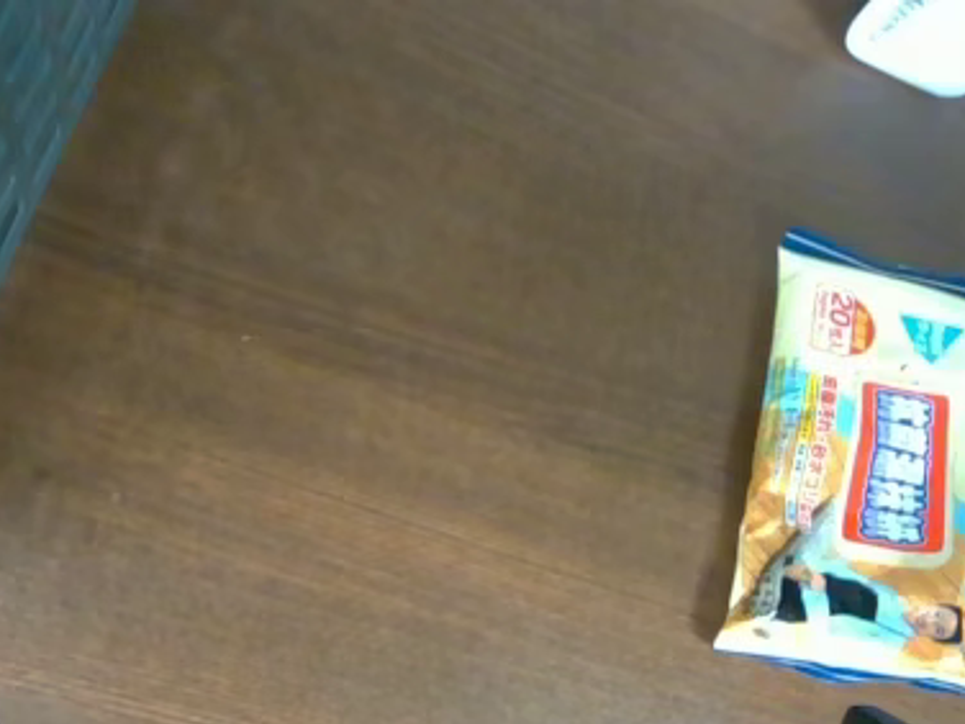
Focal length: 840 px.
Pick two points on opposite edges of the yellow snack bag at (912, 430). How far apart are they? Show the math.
Physical size ≈ 20.6 cm
Endpoints: (872, 675), (938, 275)
Apparent size = √((938 − 872)² + (675 − 275)²) = 405 px
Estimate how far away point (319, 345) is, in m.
0.388
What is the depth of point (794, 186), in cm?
46.2
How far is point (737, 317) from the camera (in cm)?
43.8
